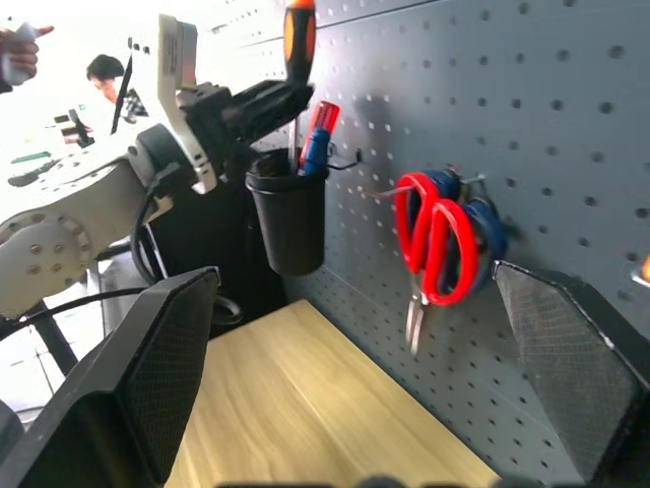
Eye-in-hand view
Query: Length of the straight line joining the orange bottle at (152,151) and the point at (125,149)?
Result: I can't tell, because I don't see any orange bottle.
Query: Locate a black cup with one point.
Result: (289,218)
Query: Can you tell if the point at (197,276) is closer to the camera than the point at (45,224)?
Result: Yes
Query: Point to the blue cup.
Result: This photo doesn't show any blue cup.
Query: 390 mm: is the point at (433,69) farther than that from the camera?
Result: No
